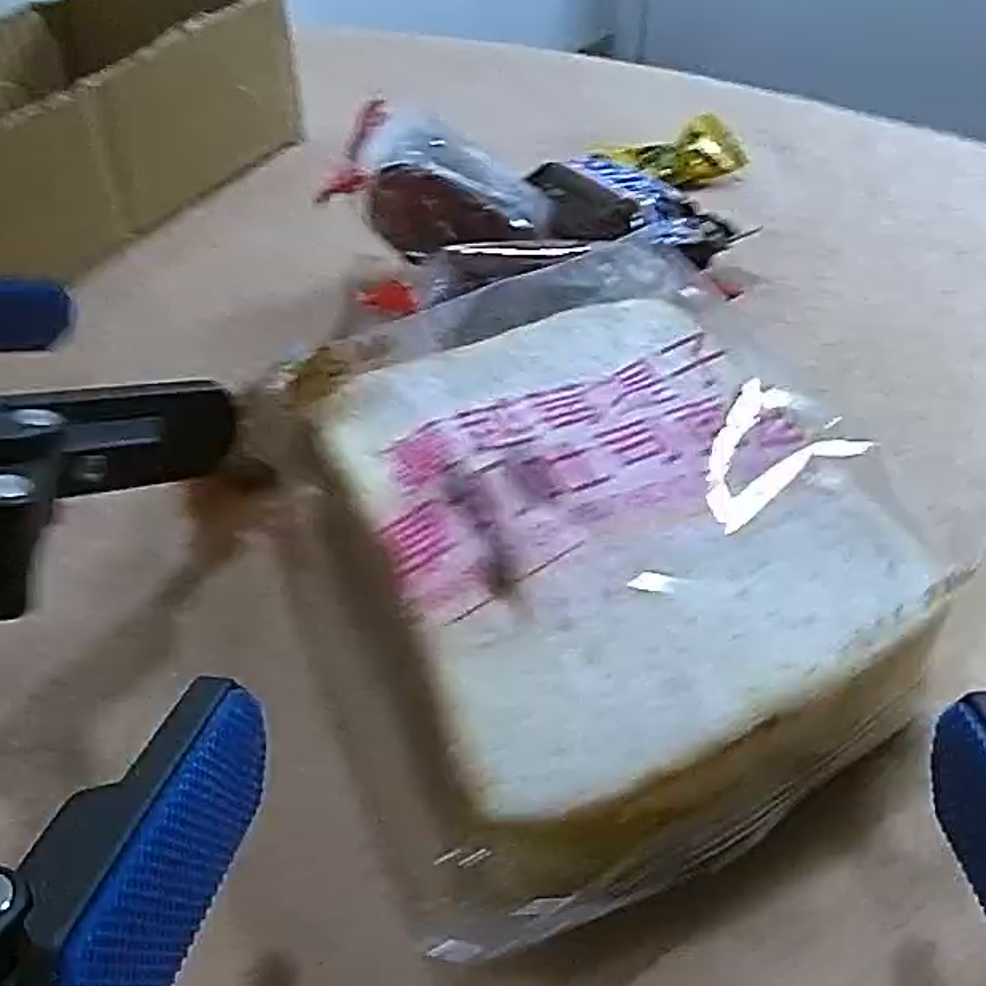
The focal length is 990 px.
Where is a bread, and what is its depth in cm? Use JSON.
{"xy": [625, 661], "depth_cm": 13.4}
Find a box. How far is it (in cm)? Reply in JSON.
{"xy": [75, 121], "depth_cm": 26.0}
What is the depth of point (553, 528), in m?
0.148
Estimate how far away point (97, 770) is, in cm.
15.3
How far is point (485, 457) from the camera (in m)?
0.158
